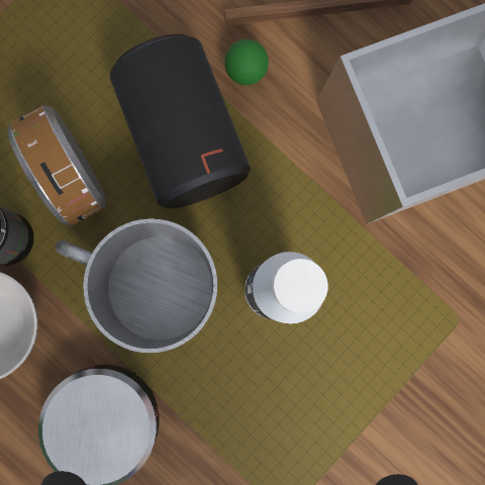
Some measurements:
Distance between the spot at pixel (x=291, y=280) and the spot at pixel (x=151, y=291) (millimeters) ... 167
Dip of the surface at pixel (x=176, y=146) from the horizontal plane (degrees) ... 16
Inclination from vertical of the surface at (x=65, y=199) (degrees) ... 41
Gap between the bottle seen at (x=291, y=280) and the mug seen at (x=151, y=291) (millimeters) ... 23
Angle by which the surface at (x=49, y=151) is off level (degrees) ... 2
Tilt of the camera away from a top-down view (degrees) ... 7
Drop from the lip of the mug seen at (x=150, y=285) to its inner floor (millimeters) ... 78
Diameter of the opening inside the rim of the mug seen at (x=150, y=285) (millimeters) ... 83
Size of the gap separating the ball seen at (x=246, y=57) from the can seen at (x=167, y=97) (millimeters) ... 17
